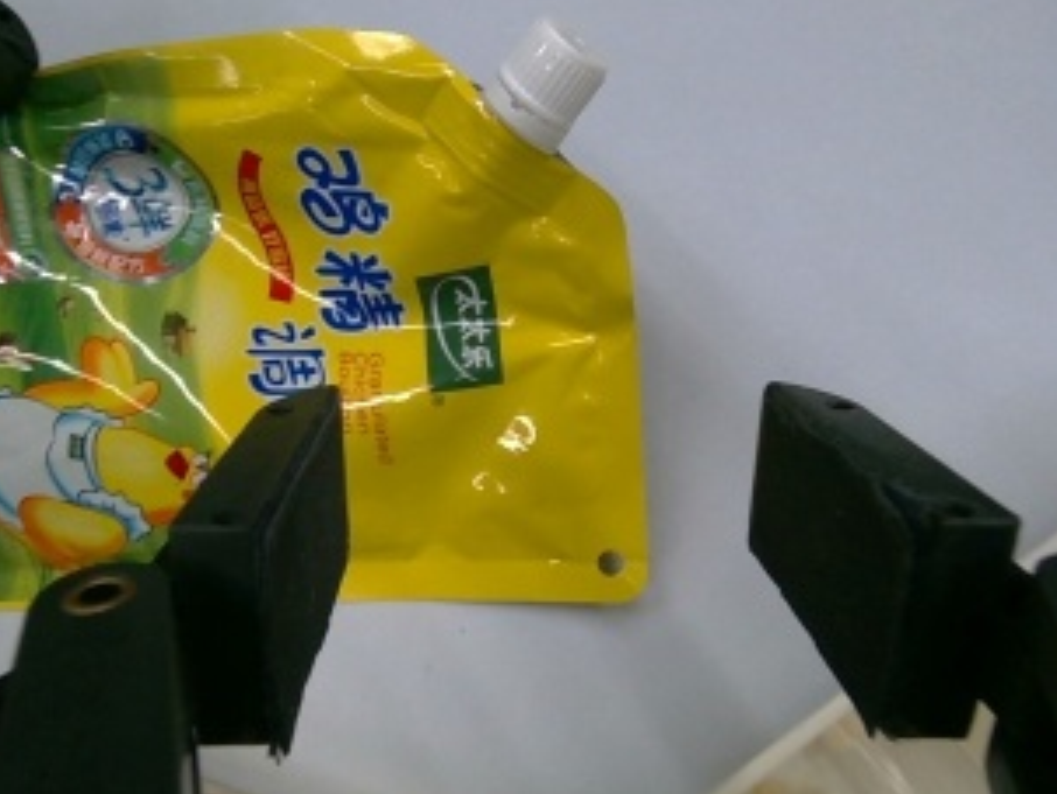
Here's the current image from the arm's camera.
The estimated depth of the white cap from the camera is 16.3 cm.
The real-world width of the white cap is close to 1.9 cm.
